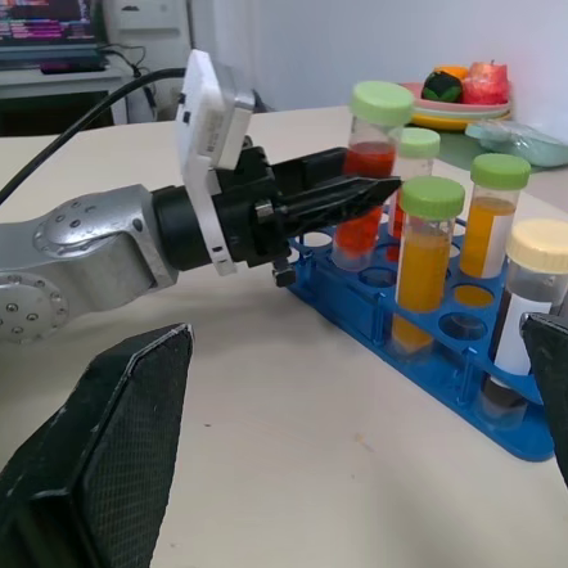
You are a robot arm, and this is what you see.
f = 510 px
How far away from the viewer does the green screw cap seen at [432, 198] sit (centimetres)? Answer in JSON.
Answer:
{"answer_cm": 26.8}
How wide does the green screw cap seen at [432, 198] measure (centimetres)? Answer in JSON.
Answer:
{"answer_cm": 3.3}
